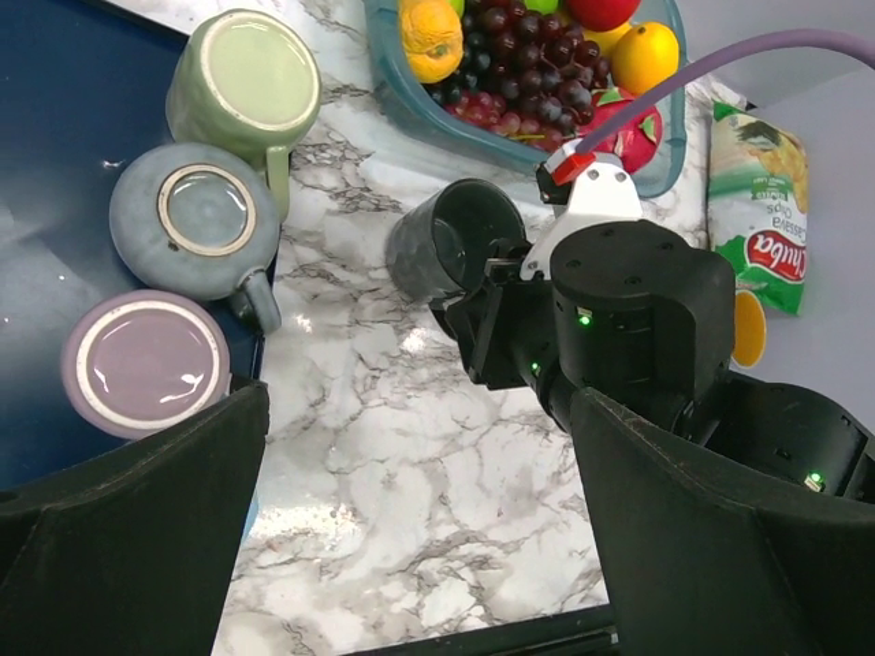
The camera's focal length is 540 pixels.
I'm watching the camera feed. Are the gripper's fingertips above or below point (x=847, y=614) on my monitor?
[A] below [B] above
B
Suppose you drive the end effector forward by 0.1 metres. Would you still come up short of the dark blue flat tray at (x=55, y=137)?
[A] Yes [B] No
A
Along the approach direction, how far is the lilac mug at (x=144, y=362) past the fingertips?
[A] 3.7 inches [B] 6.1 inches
A
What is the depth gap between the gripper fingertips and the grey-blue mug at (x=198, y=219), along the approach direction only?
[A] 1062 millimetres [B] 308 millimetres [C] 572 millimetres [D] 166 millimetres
D
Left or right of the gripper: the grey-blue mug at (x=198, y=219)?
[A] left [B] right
A
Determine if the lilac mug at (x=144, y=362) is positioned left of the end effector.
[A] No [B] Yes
B
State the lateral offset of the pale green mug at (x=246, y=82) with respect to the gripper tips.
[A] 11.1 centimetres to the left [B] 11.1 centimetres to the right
A
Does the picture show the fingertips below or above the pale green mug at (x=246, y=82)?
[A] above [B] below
B
